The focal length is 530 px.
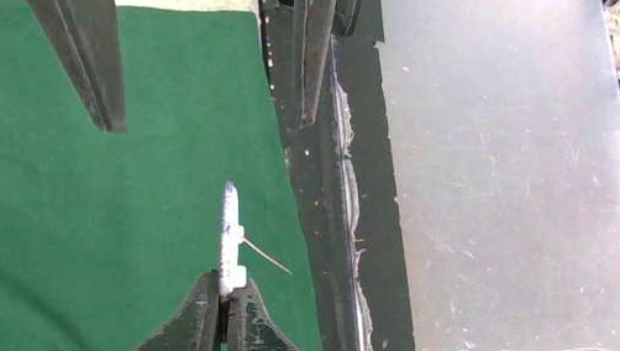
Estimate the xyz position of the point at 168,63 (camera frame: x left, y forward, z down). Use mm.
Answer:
(105, 392, -82)

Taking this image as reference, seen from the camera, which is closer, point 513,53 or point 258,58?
point 258,58

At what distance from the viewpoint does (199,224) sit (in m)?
0.370

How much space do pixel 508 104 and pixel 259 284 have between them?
1.176 feet

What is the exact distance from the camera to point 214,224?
376 mm

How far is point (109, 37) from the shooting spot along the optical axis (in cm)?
13.4

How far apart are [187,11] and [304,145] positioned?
138 millimetres

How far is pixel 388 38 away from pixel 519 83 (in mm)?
182

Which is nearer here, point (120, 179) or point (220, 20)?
point (120, 179)

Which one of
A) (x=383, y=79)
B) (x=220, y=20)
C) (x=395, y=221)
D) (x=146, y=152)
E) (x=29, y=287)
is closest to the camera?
(x=29, y=287)

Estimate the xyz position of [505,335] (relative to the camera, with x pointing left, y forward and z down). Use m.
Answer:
(-0.181, 0.506, 0.150)

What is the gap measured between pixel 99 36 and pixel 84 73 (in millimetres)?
10

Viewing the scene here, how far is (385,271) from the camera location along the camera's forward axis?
448mm

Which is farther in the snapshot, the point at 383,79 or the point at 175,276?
the point at 383,79

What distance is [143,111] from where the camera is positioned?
0.371 metres

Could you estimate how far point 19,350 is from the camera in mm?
282

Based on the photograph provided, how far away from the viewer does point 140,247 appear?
343 millimetres

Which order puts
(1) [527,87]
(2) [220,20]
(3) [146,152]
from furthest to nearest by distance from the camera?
(1) [527,87], (2) [220,20], (3) [146,152]

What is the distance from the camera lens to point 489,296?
50.7cm

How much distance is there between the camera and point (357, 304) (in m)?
0.423

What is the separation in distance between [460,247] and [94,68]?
43.2 cm

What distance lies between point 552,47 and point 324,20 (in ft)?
2.045

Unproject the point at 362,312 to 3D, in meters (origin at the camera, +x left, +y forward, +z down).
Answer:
(-0.041, 0.423, 0.109)
